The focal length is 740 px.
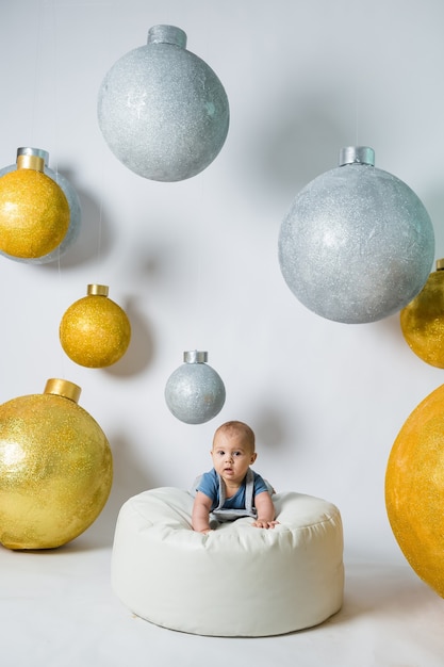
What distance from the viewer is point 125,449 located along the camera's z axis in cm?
306

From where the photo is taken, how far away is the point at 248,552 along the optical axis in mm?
1988

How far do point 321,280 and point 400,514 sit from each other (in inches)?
28.0

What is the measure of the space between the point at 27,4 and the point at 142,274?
1.28 meters

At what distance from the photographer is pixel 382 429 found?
297cm

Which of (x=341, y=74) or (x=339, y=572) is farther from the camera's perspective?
(x=341, y=74)

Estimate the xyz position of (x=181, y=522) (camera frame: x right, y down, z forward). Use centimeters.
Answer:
(-12, 57, 223)

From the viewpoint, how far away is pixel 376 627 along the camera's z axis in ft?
6.75

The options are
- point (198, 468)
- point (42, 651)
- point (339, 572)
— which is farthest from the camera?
point (198, 468)

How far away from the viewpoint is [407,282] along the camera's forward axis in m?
1.92

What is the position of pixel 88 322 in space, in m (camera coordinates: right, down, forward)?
(-0.48, -0.04, 2.67)

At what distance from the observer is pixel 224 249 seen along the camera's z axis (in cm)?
306

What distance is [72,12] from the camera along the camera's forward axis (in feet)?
10.4

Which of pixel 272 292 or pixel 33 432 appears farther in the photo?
pixel 272 292

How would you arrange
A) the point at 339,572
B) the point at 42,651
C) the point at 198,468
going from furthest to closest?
1. the point at 198,468
2. the point at 339,572
3. the point at 42,651

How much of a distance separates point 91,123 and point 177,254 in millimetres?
673

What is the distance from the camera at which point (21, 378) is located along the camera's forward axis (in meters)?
3.10

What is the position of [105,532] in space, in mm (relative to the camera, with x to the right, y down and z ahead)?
(-462, 791, 2945)

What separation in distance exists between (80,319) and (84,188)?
718mm

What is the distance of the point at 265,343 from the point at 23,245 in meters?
1.11

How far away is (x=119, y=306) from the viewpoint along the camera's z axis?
2.98 metres

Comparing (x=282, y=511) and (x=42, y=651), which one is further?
(x=282, y=511)

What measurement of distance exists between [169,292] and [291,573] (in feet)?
4.59
